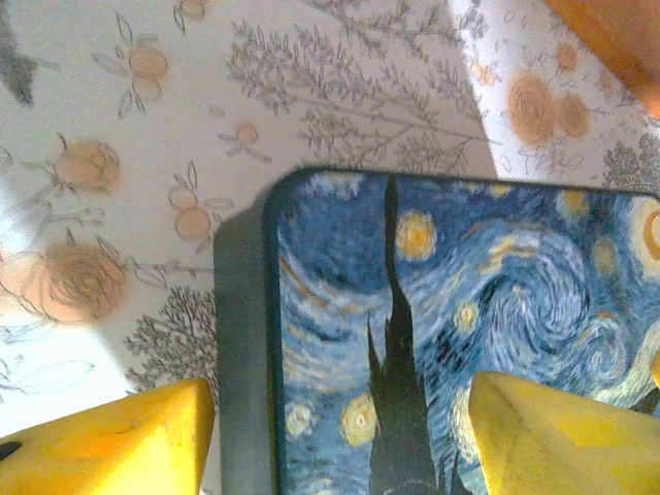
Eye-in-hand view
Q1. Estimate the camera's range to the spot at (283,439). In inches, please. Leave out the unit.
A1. 3.5

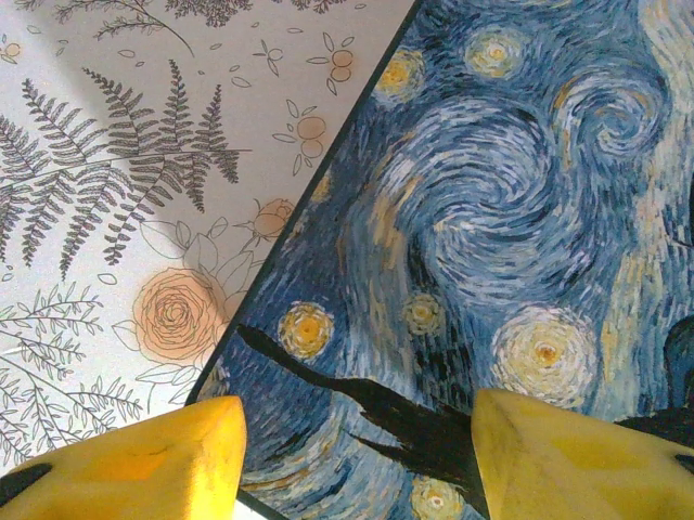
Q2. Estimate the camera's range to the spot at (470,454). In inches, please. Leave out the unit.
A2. 3.7

